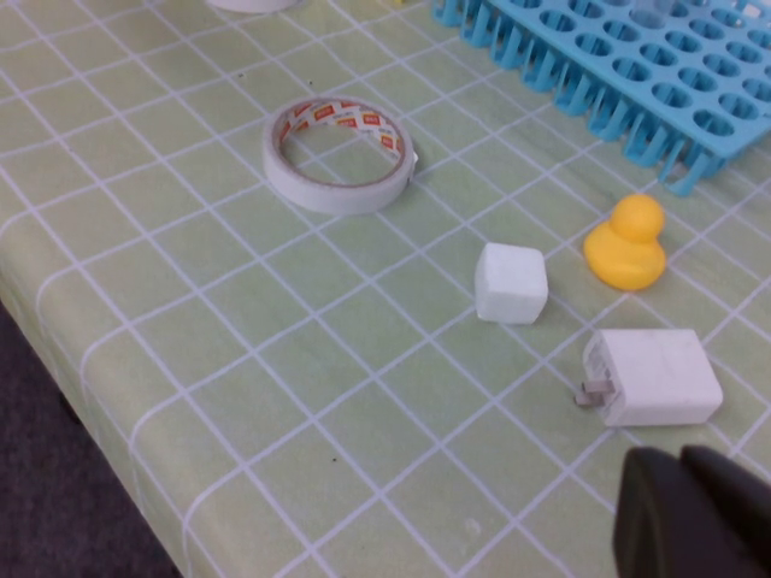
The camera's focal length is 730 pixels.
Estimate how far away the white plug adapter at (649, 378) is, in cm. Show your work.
Real size ≈ 4.9 cm
Endpoints: (649, 330), (649, 424)
Apparent size = 424 − 330 = 94 px
Depth = focal length × real size / apparent size = 730 × 4.9 / 94 = 38.1 cm
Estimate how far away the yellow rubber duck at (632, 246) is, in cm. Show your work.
Real size ≈ 5.2 cm
Endpoints: (601, 280), (663, 213)
Apparent size = √((663 − 601)² + (280 − 213)²) = 91 px
Depth = focal length × real size / apparent size = 730 × 5.2 / 91 = 41.7 cm
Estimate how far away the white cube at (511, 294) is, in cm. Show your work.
Real size ≈ 4.4 cm
Endpoints: (511, 246), (511, 323)
Apparent size = 323 − 246 = 77 px
Depth = focal length × real size / apparent size = 730 × 4.4 / 77 = 41.7 cm
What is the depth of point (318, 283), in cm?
41.2
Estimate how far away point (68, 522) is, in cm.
112.5
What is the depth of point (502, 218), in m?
0.469
